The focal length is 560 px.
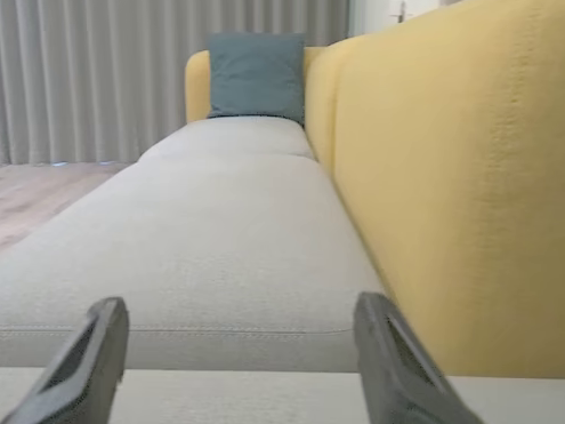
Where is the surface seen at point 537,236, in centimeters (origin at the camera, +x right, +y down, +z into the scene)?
(21.7, 2.2, 50.1)

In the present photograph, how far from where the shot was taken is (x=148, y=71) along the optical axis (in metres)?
3.702

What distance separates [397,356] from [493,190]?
17.75 inches

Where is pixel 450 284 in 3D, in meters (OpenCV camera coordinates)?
(0.162, 0.071, 0.560)

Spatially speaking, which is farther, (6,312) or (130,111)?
(130,111)

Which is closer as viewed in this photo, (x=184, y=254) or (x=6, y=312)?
(x=6, y=312)

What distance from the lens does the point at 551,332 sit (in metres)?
0.518

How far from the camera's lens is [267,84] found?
8.979 ft

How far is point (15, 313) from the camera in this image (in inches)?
23.26

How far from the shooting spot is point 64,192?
112.29 inches

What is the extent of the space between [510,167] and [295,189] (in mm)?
666

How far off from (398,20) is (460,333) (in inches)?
78.53

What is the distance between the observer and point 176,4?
142.51 inches

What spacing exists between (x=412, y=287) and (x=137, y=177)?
2.532 ft

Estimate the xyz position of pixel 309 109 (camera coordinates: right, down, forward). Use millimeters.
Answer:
(110, -432, 2465)

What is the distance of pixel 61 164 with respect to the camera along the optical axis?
149.16 inches

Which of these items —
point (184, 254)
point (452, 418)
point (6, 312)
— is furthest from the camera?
point (184, 254)

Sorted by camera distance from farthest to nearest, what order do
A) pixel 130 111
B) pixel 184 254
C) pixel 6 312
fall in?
1. pixel 130 111
2. pixel 184 254
3. pixel 6 312

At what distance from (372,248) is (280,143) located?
103.7 cm

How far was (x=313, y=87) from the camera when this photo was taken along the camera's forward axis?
228.8cm

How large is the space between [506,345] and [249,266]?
0.296 metres

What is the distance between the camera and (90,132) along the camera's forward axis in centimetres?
377.4
